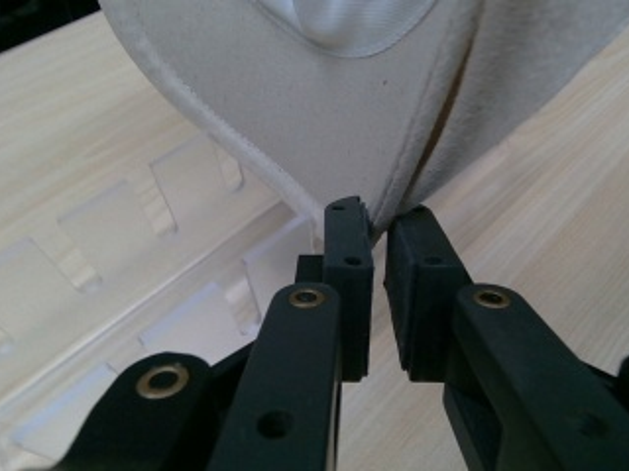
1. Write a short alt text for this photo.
Black gripper fingers at the edge of a pale grey fabric item above a light wood-grain surface.
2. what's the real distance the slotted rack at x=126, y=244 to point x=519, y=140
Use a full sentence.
Taking depth into account, the slotted rack at x=126, y=244 and point x=519, y=140 are 22 cm apart.
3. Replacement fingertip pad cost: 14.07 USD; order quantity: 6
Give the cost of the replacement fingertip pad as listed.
The replacement fingertip pad costs 14.07 USD.
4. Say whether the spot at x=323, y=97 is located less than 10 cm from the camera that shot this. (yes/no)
no
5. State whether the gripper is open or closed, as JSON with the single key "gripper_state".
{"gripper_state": "open"}
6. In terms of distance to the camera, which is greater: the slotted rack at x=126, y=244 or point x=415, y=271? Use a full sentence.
Between the slotted rack at x=126, y=244 and point x=415, y=271, the greater distance from the camera belongs to the slotted rack at x=126, y=244.
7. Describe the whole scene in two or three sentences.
A black two-fingered gripper reaches toward the edge of a pale grey, fabric-like item with stitched seams and a white inner part. Below it is a light wood-grain surface. On the left lies a clear plastic object with a row of rectangular slots.
